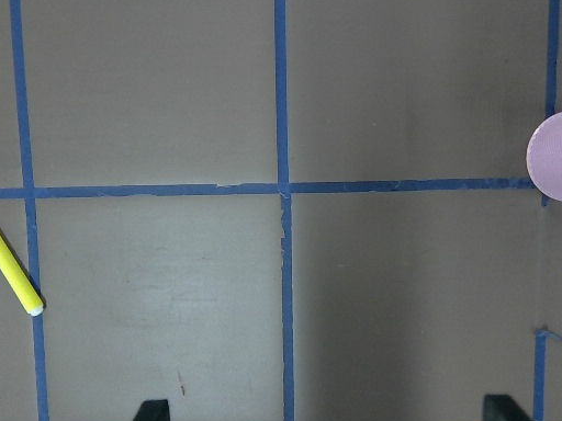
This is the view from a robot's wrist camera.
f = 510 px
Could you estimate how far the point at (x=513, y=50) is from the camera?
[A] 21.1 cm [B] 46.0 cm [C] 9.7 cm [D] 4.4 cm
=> [B]
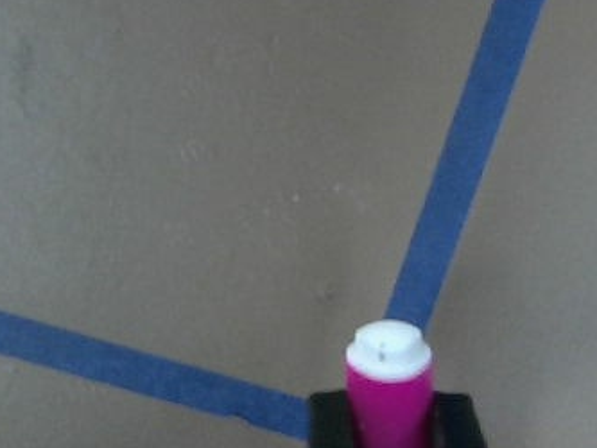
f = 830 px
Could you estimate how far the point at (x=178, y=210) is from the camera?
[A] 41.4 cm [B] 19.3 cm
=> [B]
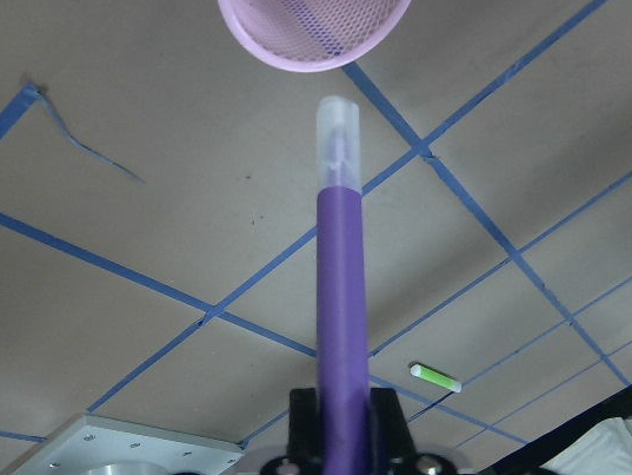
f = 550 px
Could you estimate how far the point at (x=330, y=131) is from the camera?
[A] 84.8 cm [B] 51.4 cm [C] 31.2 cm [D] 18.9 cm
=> [D]
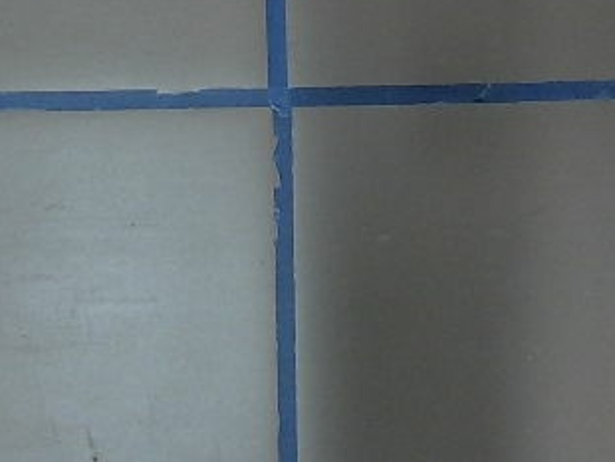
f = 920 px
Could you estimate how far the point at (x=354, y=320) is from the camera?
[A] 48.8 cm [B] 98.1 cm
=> [A]
